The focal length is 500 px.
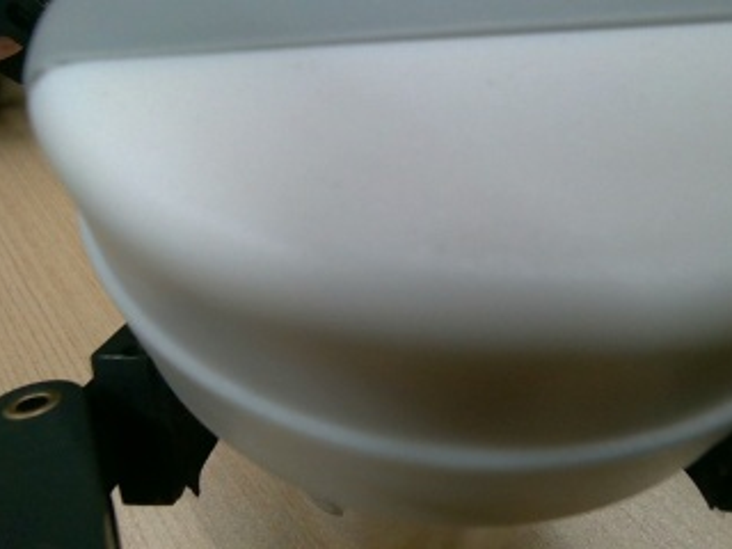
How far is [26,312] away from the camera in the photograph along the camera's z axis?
0.585 feet

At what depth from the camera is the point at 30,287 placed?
0.609ft

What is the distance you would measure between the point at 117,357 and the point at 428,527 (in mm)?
72

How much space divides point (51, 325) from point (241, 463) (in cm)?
8.8

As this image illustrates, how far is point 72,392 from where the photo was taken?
0.068 meters

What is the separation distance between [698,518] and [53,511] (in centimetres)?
13.8

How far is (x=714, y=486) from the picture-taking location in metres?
0.072

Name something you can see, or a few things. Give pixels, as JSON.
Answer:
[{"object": "white pot", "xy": [454, 229]}]

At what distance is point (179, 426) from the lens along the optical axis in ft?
0.250

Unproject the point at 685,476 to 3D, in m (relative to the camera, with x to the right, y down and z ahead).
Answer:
(0.083, 0.053, 0.125)

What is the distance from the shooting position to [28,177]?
22.7cm

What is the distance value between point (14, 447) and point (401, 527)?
8.4cm

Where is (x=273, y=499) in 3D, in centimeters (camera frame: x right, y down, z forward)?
(-2.4, 5.9, 13.2)

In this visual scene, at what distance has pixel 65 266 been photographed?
0.626 ft

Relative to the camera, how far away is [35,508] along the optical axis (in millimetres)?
51
